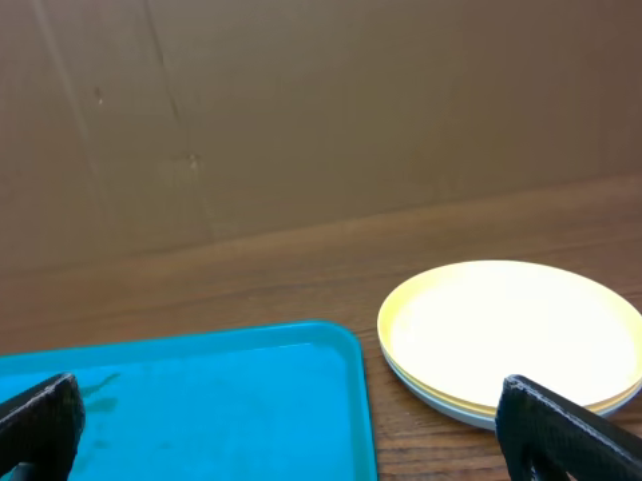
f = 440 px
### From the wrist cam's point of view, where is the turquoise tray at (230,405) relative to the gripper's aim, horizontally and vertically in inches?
Left 1.8 in, then down 7.5 in.

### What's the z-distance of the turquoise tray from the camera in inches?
13.5 in.

